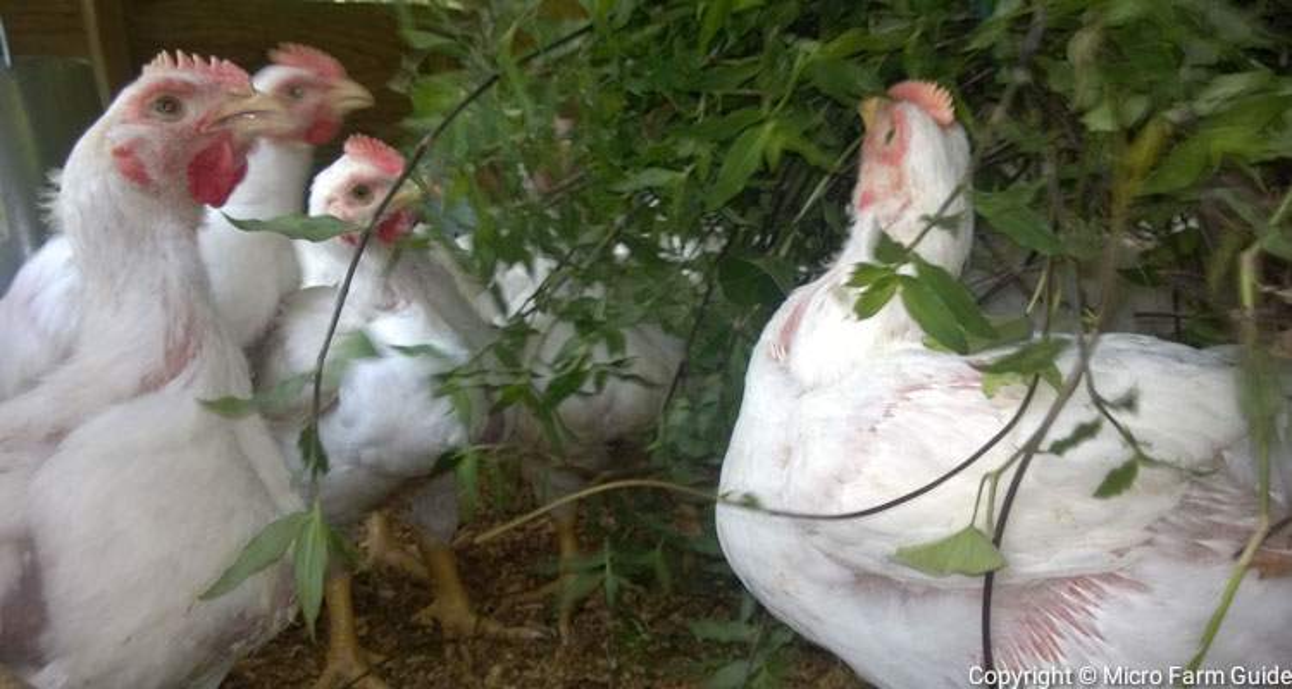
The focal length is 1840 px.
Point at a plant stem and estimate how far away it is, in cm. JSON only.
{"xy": [378, 217], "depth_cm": 90.0}
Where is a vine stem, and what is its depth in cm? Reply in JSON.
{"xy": [751, 505], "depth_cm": 85.9}
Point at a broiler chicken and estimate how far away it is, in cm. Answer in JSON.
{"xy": [274, 188], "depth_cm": 123.5}
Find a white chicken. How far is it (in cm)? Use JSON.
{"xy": [584, 407], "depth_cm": 126.8}
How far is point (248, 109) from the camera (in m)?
1.038
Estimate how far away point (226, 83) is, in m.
1.040
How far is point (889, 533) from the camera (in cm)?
84.6
